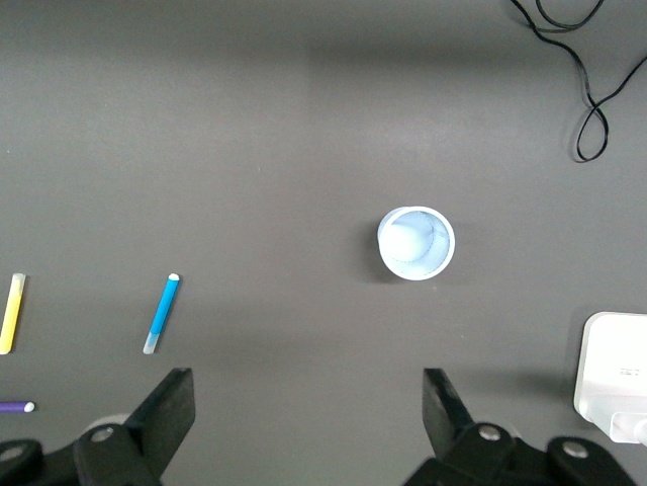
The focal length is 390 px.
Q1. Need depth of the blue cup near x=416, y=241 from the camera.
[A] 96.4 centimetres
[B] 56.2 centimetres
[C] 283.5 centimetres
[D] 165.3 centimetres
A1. [B] 56.2 centimetres

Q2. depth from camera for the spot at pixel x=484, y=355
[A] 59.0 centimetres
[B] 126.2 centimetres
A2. [A] 59.0 centimetres

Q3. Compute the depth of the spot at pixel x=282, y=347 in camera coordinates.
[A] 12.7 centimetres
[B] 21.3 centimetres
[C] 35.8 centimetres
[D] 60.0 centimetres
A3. [D] 60.0 centimetres

